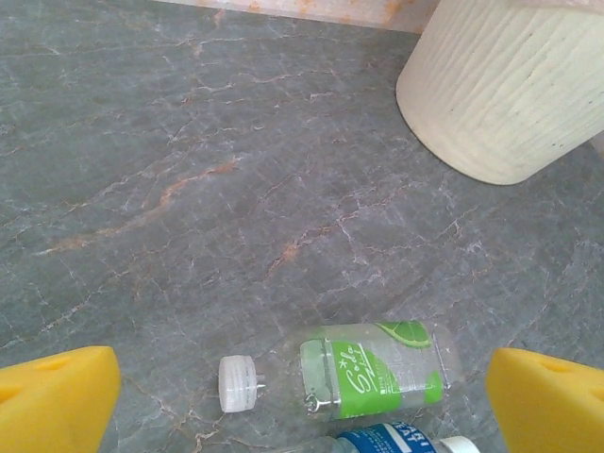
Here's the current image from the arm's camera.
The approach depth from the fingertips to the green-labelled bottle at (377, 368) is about 10cm.
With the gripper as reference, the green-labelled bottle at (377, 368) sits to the right.
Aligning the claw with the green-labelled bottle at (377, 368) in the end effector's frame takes 5cm to the right and 11cm down.
